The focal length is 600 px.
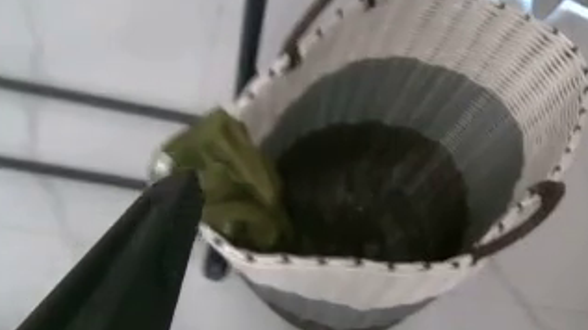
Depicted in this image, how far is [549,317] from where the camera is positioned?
3.372 feet

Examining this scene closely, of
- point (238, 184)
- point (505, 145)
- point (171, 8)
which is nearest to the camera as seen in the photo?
point (238, 184)

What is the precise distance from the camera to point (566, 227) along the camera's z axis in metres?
1.121

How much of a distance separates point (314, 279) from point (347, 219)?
465 millimetres

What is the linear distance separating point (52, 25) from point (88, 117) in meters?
0.205

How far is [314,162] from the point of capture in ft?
3.269

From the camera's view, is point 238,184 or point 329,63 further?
point 329,63

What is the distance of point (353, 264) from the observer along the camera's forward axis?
557 millimetres

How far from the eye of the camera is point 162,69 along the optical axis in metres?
1.154

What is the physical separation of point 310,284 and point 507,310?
1.849 feet

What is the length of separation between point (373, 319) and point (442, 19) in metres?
0.400

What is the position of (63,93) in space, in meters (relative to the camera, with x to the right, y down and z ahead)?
(-0.383, -0.119, 1.087)

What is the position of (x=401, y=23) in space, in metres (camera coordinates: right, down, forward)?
(0.138, -0.181, 0.765)

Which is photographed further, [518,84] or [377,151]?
[377,151]

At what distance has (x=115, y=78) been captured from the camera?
113.0cm

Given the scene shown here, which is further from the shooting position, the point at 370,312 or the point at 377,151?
the point at 377,151

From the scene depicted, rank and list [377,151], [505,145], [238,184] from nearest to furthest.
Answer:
[238,184] < [505,145] < [377,151]

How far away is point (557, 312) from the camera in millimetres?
1035

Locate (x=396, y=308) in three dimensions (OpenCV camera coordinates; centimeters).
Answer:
(12.3, 17.3, 70.4)

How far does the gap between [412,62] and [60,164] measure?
59.4 cm

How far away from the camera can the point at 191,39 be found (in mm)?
1193

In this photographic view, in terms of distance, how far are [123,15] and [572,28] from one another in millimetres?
1000

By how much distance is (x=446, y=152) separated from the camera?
974 mm
